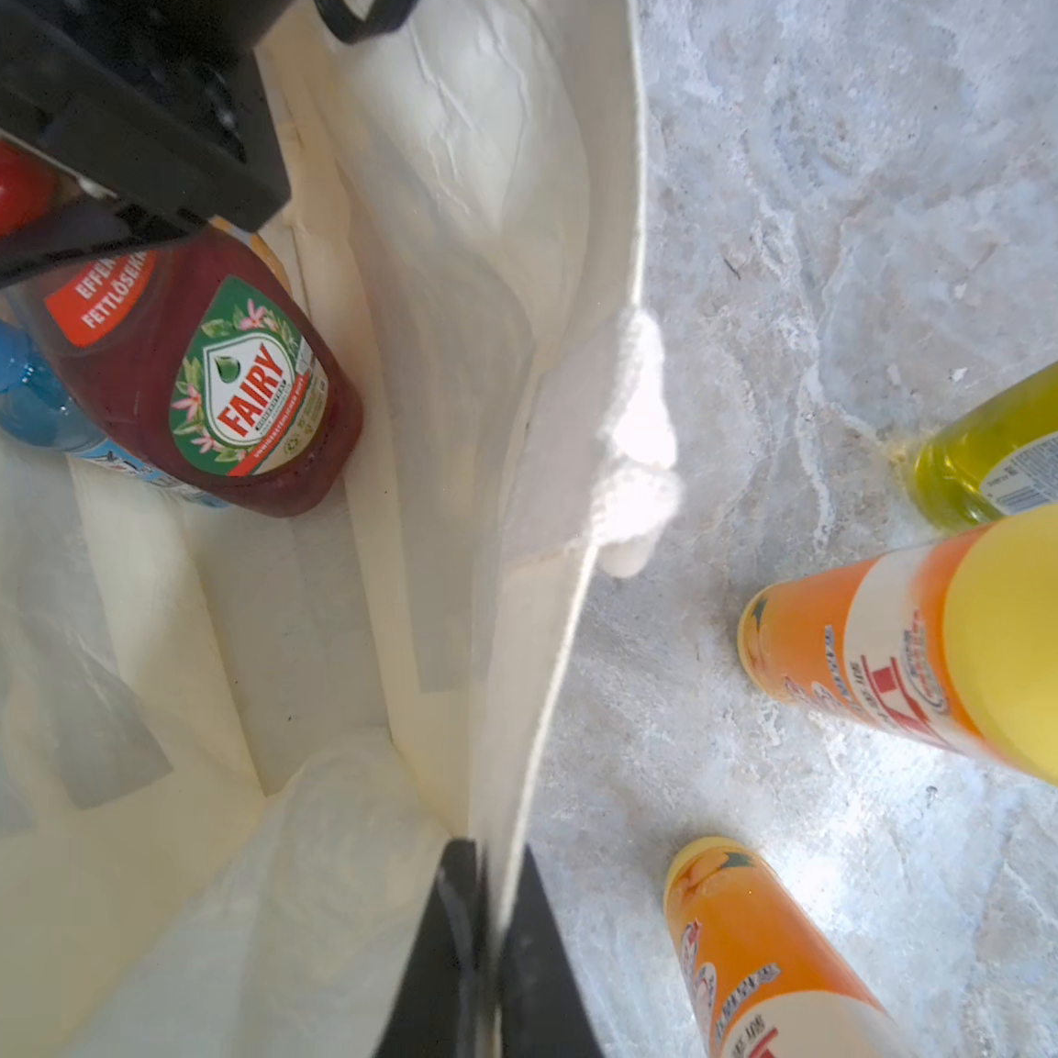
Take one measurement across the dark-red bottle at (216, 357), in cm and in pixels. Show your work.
True size ~ 8.5 cm
Edges: (112, 438), (292, 300)
Apparent size = sqrt((292 - 112)**2 + (438 - 300)**2) = 227 px
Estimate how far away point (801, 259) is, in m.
0.33
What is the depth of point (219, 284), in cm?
22.0
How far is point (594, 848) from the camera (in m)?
0.30
